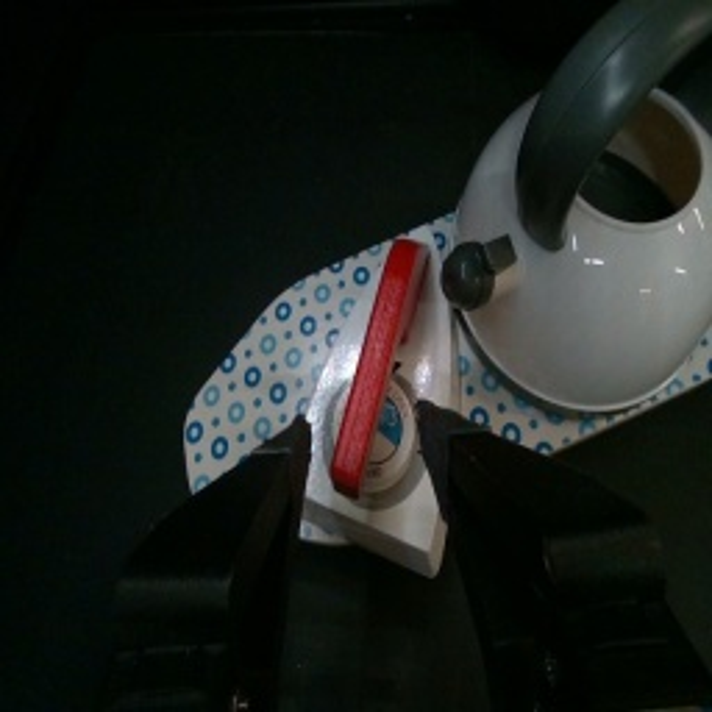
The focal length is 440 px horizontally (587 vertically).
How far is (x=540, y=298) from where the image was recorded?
19.6cm

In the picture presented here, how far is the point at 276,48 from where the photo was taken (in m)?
0.355

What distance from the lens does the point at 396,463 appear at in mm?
193

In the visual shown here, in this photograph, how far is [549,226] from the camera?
17.3 cm

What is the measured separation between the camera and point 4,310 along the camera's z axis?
296 mm

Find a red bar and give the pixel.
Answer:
(376, 390)

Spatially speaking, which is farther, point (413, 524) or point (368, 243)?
point (368, 243)

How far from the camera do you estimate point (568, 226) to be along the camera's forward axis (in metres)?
0.183

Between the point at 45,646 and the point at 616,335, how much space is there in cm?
30.7

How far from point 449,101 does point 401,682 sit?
0.943ft

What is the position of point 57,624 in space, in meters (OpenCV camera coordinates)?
(-0.161, 0.107, 0.231)

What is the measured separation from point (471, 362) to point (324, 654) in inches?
5.42

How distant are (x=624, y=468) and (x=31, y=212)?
1.365 ft

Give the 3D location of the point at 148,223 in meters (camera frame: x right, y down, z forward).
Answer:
(-0.149, -0.073, 0.309)

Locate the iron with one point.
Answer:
(351,421)

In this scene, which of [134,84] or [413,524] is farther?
[134,84]

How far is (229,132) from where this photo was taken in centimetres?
33.0

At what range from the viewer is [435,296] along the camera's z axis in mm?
230

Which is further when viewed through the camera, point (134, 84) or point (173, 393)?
point (134, 84)
